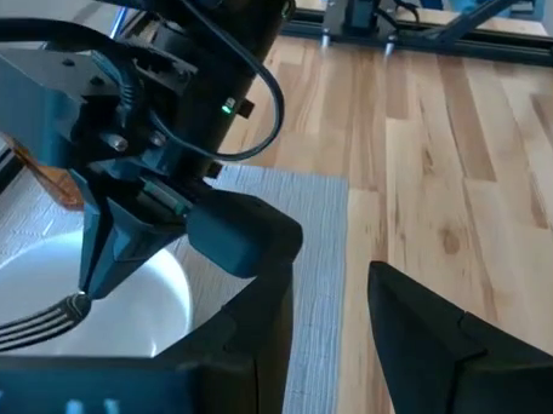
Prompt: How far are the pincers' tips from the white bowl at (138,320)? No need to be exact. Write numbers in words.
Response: twenty-seven centimetres

